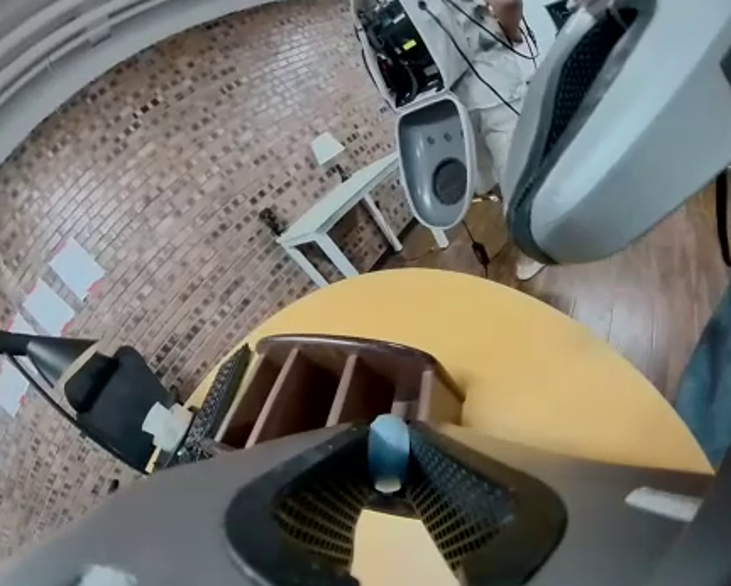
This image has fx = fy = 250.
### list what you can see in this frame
A yellow round table, a brown compartmented organizer, a black keyboard-like item, a small white table, a lamp with a white shade, a dark chair, papers on a brick-patterned wall, grey-white equipment housings and gripper fingers.

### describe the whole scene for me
A tilted wide-angle view looks past a gripper at a round yellow table holding a dark brown organizer with open compartments. Behind it are a brick-patterned wall with papers on it, a small white table and a lamp with a white shade. Large grey-white equipment housings, one open with dark parts and cables showing, fill the upper right above a wood-look floor.

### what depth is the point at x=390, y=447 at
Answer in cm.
9.9 cm or so.

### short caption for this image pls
Wrist-cam view of a wooden organizer on a yellow table

